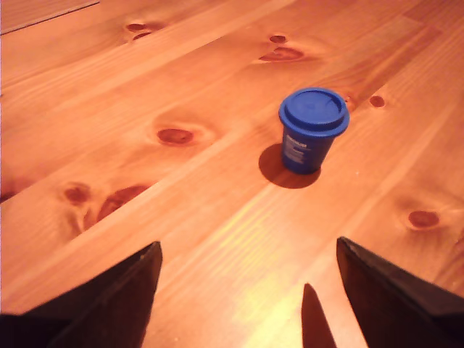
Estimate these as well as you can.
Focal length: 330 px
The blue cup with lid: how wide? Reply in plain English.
3 cm, roughly.
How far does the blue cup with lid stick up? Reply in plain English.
It stands 4 cm high.
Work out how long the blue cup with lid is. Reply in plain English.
5 cm, roughly.
